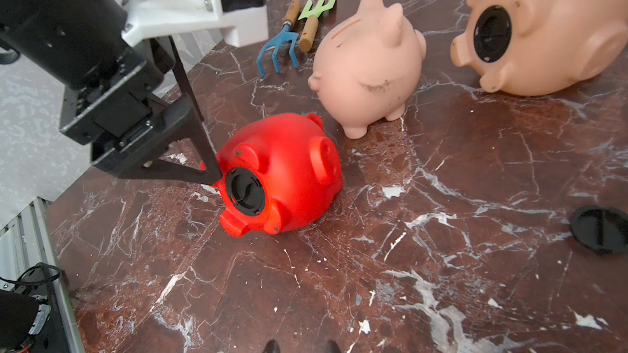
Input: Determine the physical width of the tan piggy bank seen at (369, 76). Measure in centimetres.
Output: 10.5 cm.
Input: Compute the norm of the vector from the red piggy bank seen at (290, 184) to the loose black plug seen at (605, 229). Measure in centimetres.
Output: 23.2 cm.
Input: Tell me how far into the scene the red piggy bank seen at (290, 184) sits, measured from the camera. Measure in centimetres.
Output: 21.1 cm.
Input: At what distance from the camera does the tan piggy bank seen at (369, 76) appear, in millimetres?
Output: 253 mm.
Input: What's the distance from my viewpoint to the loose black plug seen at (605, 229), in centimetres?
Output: 18.9 cm.
